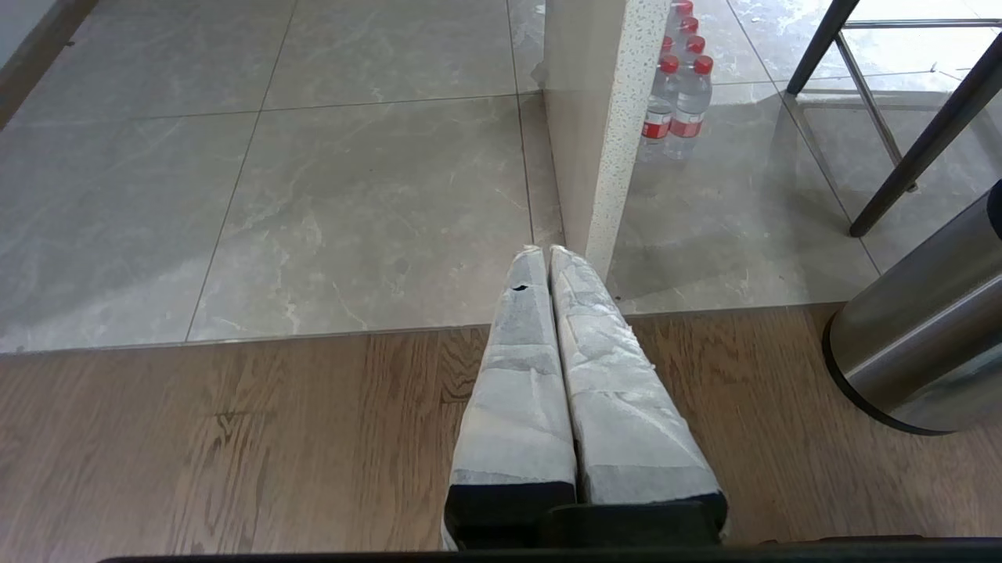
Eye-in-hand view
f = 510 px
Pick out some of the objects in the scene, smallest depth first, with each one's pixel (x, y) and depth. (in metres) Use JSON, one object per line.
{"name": "white speckled panel", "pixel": [600, 55], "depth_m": 0.565}
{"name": "stainless steel trash can", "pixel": [918, 350], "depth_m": 0.657}
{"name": "plastic water bottle", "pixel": [694, 46], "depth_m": 0.946}
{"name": "plastic water bottle", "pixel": [664, 94], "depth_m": 0.952}
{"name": "plastic water bottle", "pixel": [693, 97], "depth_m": 0.964}
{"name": "dark metal stool", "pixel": [807, 59], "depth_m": 1.103}

